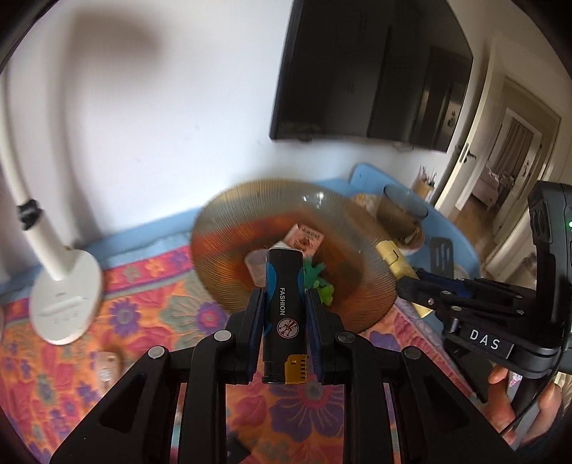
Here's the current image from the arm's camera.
the spot at (130, 200) vs the spot at (286, 73), which is further away
=> spot at (130, 200)
Is it more than 100 mm from the camera to the spot at (200, 90)?
=> Yes
what is distance of the spot at (431, 240) to the camera
Give it in millimeters. Just the number.
=> 286
How far away does the spot at (177, 291) sit from the point where this was shot in millimeters? Just the number.
=> 255
How distant is the spot at (431, 240) from the spot at (422, 348) in millimeters? Just the number.
=> 164
